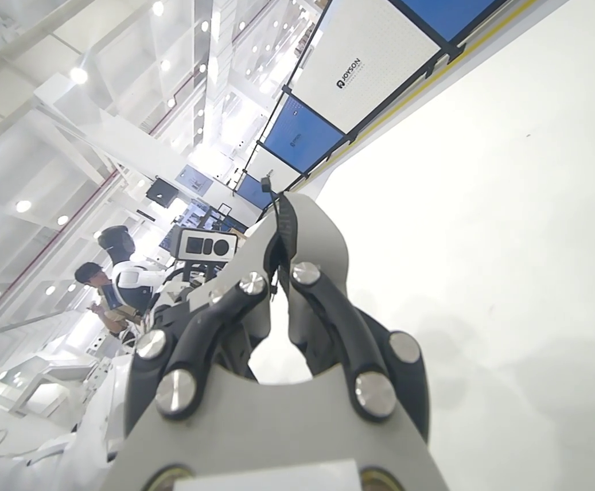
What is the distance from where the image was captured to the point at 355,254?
0.41 metres

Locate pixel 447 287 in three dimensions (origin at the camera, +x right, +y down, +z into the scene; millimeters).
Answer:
(137, 36, 241)

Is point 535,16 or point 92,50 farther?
point 92,50

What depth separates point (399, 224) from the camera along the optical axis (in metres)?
0.35

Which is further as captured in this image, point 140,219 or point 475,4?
point 140,219

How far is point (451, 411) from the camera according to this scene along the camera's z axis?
7.67 inches

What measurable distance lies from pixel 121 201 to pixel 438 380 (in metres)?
5.80

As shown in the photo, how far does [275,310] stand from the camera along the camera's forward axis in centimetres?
57.8

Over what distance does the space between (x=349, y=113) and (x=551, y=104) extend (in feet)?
9.62

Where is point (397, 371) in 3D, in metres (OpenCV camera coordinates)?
(0.026, 0.032, 0.072)

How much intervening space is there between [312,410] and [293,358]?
1.237ft

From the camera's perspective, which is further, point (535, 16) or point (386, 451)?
point (535, 16)

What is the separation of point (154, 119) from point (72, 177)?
1616 millimetres

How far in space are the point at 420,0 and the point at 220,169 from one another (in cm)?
470.6

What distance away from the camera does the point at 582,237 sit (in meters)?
0.17

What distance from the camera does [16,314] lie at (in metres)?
4.53

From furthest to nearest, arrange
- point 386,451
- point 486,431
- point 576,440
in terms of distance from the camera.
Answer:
point 486,431
point 576,440
point 386,451

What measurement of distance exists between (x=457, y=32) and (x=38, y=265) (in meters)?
6.38

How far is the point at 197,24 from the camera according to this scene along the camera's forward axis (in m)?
3.85

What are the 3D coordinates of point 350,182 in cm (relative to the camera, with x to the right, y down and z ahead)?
(12.4, -15.3, 58.6)

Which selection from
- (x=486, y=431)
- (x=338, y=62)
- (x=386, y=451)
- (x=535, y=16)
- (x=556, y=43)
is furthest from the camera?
(x=338, y=62)

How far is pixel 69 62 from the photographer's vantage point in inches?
100.78

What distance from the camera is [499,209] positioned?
230mm
